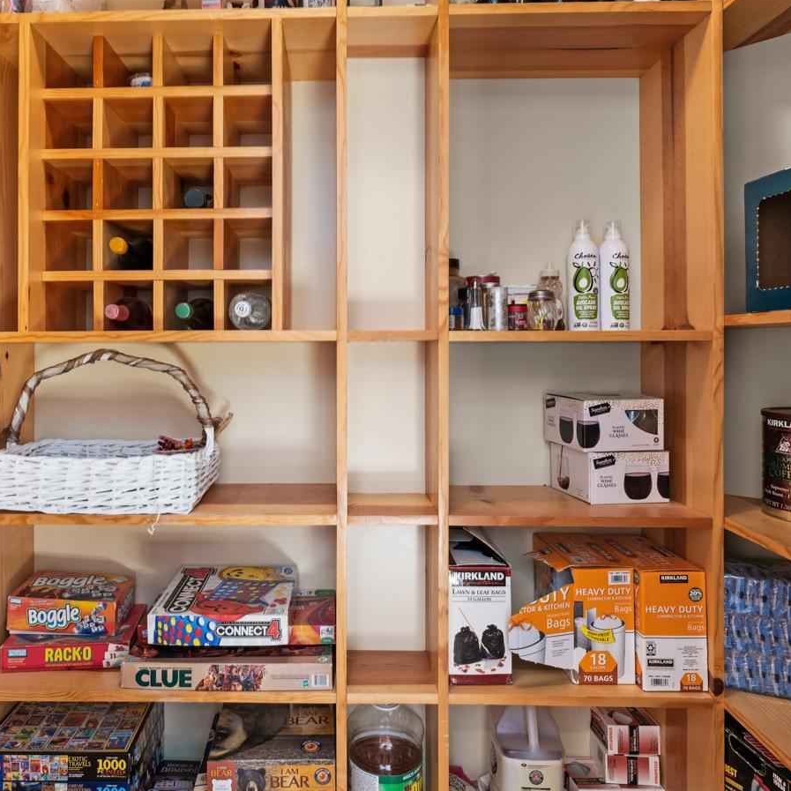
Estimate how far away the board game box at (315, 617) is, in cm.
141.9
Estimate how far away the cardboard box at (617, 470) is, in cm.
144.4
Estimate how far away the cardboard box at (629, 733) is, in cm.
152.1
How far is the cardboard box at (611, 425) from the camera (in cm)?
144.5
